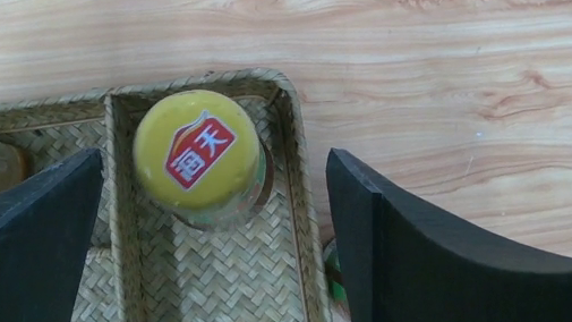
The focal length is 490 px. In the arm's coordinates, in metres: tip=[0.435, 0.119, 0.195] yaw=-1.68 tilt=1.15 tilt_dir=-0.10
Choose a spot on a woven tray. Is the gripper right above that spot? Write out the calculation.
Woven tray: pixel (202, 302)
Where the gripper would land: (213, 162)
Error right in the picture ≈ -0.015 m
Error up in the picture ≈ -0.059 m
Picture right, in the arm's axes = (cos(yaw), sin(yaw)) = (cos(-1.68), sin(-1.68)) = (-0.109, -0.994)
Picture up, in the arm's axes = (-sin(yaw), cos(yaw)) = (0.994, -0.109)
Move = error right · picture right + error up · picture up = -0.015 · (-0.109, -0.994) + (-0.059) · (0.994, -0.109) = (-0.057, 0.021) m
New position = tip + move = (0.435, 0.119) + (-0.057, 0.021) = (0.378, 0.140) m
Length of the move = √((-0.057)² + 0.021²) = 0.061 m
Lined up (within 0.02 m)? 0.061 ≥ 0.02, so no
